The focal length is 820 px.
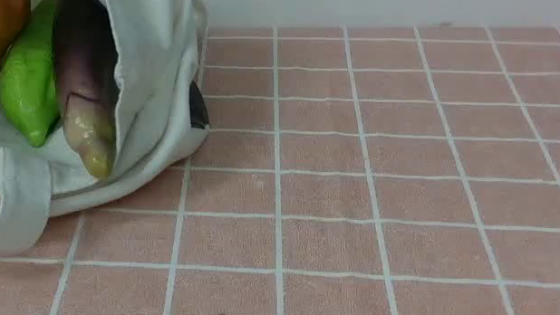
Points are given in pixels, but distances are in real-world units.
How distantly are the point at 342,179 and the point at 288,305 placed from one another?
10.3 cm

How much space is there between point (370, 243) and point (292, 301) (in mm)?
58

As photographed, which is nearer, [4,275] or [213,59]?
[4,275]

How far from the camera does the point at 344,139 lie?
475 millimetres

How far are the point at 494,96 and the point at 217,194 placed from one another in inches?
7.85

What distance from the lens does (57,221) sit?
1.275ft

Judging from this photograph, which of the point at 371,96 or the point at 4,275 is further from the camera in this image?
the point at 371,96

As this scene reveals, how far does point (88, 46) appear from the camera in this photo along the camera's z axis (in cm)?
40.1

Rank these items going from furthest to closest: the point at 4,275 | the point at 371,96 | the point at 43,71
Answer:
the point at 371,96, the point at 43,71, the point at 4,275

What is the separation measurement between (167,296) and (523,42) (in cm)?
34.5

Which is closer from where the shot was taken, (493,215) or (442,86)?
(493,215)

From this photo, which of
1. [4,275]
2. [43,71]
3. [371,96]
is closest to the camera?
[4,275]

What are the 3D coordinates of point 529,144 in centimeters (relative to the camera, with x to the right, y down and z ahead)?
(13.6, -0.7, 47.9)

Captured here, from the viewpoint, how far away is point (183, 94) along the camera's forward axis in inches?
15.85

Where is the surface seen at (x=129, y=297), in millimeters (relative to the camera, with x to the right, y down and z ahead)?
(-65, 61, 350)

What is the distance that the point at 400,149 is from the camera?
1.538 ft

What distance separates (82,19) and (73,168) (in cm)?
7.9

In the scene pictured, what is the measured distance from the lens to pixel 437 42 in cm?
58.6

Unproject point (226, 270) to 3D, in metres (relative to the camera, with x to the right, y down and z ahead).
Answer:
(-0.024, 0.051, 0.372)

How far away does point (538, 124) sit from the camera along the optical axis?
0.50 m

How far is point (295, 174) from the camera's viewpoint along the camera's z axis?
442 millimetres

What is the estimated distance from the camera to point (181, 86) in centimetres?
40.3

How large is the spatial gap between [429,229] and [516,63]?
0.653ft
